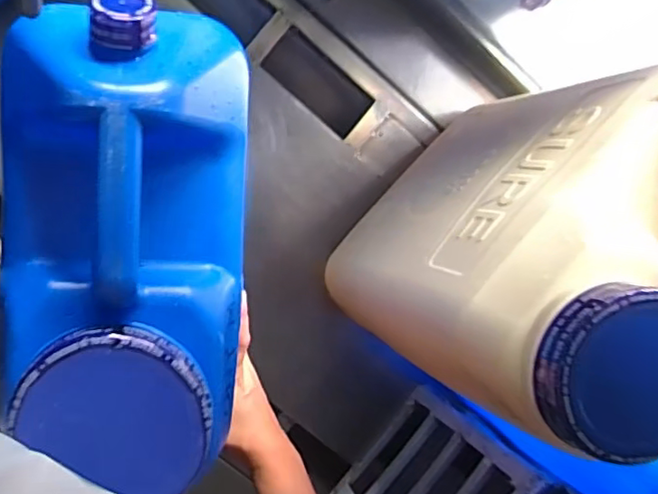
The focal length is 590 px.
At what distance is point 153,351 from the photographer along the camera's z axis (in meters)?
0.331

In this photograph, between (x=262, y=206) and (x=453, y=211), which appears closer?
(x=453, y=211)

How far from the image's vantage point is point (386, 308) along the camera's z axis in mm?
628

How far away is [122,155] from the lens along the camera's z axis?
313 millimetres

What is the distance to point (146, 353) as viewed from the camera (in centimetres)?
32.9

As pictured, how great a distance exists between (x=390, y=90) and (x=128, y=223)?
565 millimetres

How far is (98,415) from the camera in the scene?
0.326 metres

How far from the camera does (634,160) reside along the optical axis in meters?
0.510

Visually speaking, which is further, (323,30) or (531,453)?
(323,30)

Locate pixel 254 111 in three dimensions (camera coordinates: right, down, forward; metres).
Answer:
(-0.098, -0.170, 0.749)

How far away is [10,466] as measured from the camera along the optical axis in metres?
0.258

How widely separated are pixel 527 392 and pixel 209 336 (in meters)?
0.221

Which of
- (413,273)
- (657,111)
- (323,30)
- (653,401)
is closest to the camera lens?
(653,401)

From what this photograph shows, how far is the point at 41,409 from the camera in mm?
315

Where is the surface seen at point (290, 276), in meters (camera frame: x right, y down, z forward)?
(-0.059, 0.042, 0.825)

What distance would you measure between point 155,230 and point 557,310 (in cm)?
27.4

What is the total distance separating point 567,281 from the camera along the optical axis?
44.4cm

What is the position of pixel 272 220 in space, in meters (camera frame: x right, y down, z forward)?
(-0.081, -0.035, 0.802)

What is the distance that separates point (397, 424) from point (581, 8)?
117.2cm

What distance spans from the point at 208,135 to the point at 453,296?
239 mm

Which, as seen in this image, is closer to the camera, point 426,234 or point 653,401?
point 653,401

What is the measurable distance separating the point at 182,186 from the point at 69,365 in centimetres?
13.9

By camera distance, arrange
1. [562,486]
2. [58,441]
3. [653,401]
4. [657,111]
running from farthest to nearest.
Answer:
[562,486] > [657,111] > [653,401] > [58,441]
